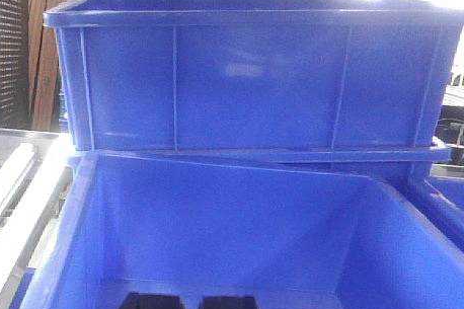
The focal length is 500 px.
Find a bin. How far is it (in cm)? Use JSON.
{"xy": [173, 72], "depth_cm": 56.0}
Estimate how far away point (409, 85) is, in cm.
57.2
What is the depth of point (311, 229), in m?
0.61
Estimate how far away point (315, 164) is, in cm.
61.0
